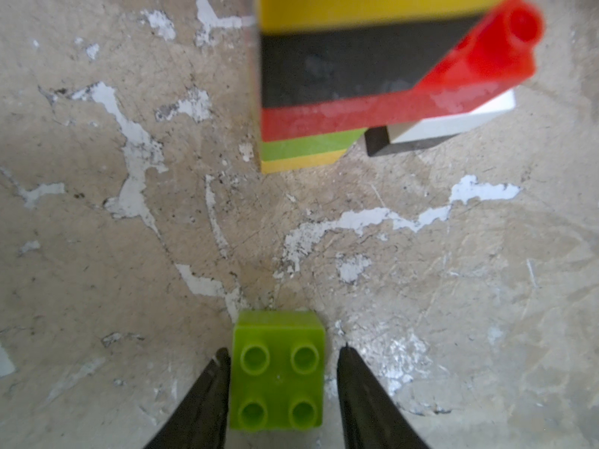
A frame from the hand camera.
Could you figure out which of the point at (200, 278) and the point at (516, 315) is farther away?
Answer:
The point at (516, 315).
Could you figure out which of the point at (180, 408) and the point at (6, 420) is farther away?
Answer:
The point at (6, 420).
Could you figure out which of the loose lime green lego brick at (279, 373) and the point at (575, 92) is farther away?
Answer:
The point at (575, 92).
Could you figure out which of the point at (534, 240) and the point at (212, 184) is farther away?
Answer:
The point at (534, 240).
how far apart the loose lime green lego brick at (279, 373) and the point at (516, 315)
Answer:
114 mm.
